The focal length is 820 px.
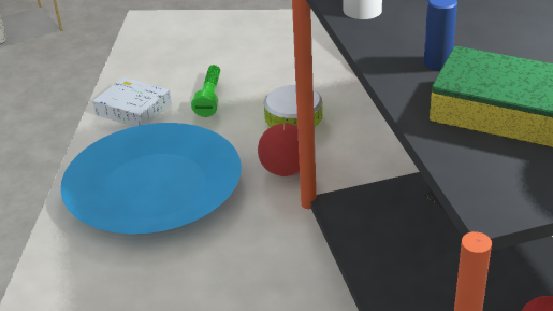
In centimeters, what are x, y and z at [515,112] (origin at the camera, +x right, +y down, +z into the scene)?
(18.4, -3.3, 61.5)

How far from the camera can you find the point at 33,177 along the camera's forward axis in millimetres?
2370

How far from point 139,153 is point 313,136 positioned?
287mm

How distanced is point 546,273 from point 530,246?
4.5cm

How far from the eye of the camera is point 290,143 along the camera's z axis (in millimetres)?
1063

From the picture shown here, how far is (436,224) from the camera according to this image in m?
0.99

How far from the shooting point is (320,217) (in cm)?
101.6

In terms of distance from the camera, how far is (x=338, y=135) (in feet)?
3.85

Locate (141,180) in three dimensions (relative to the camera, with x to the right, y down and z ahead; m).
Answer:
(-0.178, 0.032, 1.109)

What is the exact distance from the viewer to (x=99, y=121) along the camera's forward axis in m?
1.23

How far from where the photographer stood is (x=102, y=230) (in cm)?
104.0

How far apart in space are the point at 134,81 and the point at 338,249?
468 mm

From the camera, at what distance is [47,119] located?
8.509 feet
